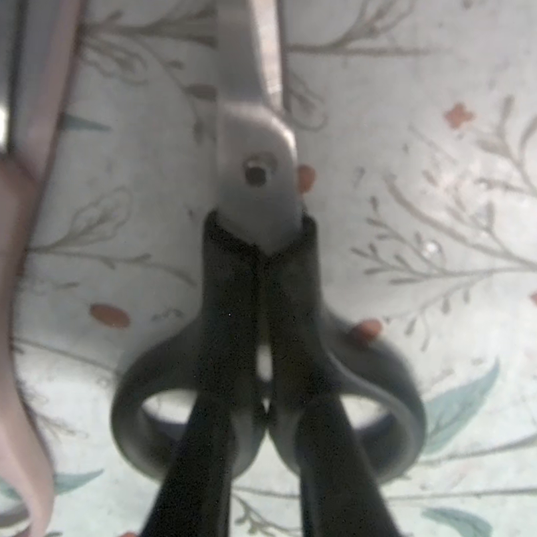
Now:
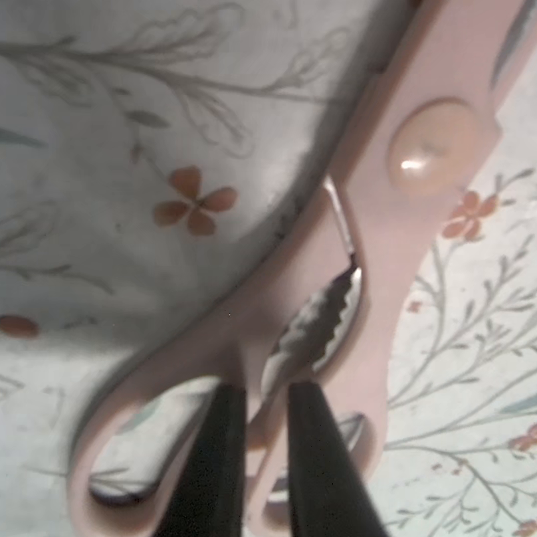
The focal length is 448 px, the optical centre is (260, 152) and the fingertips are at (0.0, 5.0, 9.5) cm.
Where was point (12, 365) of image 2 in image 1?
[110, 353]
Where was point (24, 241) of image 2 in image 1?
[104, 229]
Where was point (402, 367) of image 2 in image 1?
out of view
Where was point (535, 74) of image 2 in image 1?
out of view
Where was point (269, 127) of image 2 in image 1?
[342, 91]
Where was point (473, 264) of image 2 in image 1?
out of view
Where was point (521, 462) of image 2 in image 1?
out of view
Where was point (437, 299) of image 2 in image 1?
out of view
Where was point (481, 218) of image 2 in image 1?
out of view
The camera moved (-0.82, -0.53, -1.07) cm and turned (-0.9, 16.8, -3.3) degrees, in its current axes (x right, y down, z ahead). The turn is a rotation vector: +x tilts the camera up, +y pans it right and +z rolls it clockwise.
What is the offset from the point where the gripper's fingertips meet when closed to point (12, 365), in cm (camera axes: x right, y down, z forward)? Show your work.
Same point in image 1: (110, 353)
Lens distortion: small
Without the rotation = (110, 353) rotated by (0.9, -16.8, 3.3) degrees = (-69, 363)
Disparity in x = -69 - 12 = -81 px
Pixels from centre = -69 - 260 = -329 px
Depth = (focal length × move right - pixels from centre × move ahead) / disparity = (448 × (-0.82) - (-329) × (-1.07)) / (-81) = (-367.36 - 352.03) / (-81) = -719.39 / (-81) = 8.9 cm
Right of the camera ≈ -4.9 cm
Down from the camera ≈ 4.0 cm
From the fingertips = (right, down, depth) - fingertips = (-4.9, 4.0, 8.9) - (0.0, 5.0, 9.5) = (-4.9, -1.0, -0.6) cm
Would closing now pinch that exact spot? maybe
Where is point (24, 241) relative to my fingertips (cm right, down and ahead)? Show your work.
Same point in image 1: (104, 229)
Lens distortion: small
Without the rotation = (104, 229) rotated by (0.9, -16.8, 3.3) degrees = (-70, 219)
Disparity in x = -70 - 24 = -94 px
Pixels from centre = -70 - 260 = -330 px
Depth = (focal length × move right - pixels from centre × move ahead) / disparity = (448 × (-0.82) - (-330) × (-1.07)) / (-94) = (-367.36 - 353.1) / (-94) = -720.46 / (-94) = 7.7 cm
Right of the camera = (x - centre x) × depth / focal length = (24 - 260) × 7.7 / 448 = -4.1 cm
Down from the camera = (y - centre y) × depth / focal length = (241 - 152) × 7.7 / 448 = 1.5 cm
From the fingertips = (right, down, depth) - fingertips = (-4.1, 1.5, 7.7) - (0.0, 5.0, 9.5) = (-4.1, -3.5, -1.8) cm
Would closing now pinch that exact spot? no
